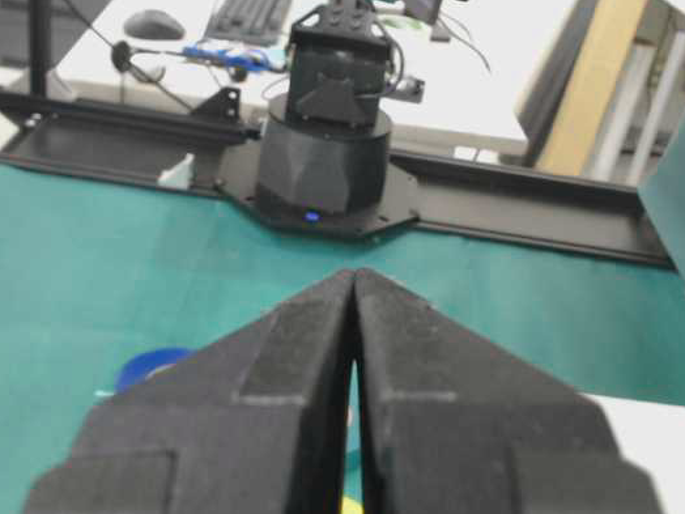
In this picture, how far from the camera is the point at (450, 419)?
8.9 cm.
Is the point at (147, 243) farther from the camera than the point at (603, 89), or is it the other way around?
The point at (603, 89).
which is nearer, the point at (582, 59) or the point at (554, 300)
The point at (554, 300).
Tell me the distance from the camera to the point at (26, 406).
54.2 cm.
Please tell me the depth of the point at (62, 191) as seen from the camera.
79.7 cm.
